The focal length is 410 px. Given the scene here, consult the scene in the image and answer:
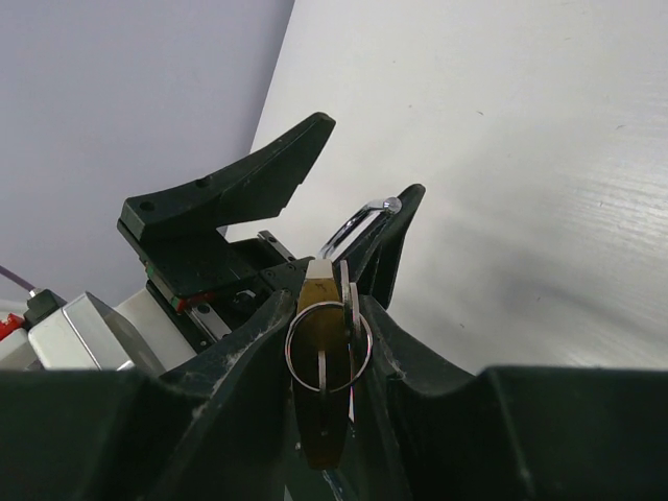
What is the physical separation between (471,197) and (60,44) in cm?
64.2

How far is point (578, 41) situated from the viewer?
0.881 feet

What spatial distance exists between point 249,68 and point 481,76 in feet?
1.726

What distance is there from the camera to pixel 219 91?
73.3cm

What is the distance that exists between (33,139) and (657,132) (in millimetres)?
767

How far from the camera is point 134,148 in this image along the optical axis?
70.2 centimetres

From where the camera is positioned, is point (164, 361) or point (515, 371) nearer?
point (515, 371)

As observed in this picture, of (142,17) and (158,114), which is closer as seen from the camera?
(142,17)

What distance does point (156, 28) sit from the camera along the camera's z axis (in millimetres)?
652

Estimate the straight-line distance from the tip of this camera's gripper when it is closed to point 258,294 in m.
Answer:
0.080

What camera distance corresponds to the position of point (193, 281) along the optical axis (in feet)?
0.638

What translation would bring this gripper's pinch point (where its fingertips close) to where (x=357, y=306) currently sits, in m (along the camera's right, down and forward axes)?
(0.010, -0.002, -0.035)

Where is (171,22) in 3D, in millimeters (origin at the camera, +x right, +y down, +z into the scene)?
(-260, -366, 659)

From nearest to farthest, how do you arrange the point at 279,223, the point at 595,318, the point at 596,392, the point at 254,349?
the point at 596,392 → the point at 254,349 → the point at 595,318 → the point at 279,223

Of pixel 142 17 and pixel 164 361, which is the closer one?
pixel 164 361

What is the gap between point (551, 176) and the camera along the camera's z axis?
0.269 meters

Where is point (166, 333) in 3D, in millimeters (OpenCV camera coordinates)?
(-74, 38, 182)

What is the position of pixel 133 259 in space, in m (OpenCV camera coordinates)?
(-0.374, 0.022, 0.769)

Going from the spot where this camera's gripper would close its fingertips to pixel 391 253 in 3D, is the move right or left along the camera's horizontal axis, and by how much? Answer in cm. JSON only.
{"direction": "right", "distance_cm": 3.5}

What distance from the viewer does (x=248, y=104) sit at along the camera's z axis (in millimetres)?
766

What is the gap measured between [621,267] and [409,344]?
0.200 metres

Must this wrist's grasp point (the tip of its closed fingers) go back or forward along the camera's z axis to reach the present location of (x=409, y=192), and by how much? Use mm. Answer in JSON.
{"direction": "forward", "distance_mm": 56}

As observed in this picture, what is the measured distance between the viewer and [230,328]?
0.642 feet

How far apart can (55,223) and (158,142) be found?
21.9 centimetres

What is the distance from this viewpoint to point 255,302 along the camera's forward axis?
0.216 meters

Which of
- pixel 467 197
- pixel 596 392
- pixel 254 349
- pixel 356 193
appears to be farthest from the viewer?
pixel 356 193

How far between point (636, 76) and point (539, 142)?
62 millimetres
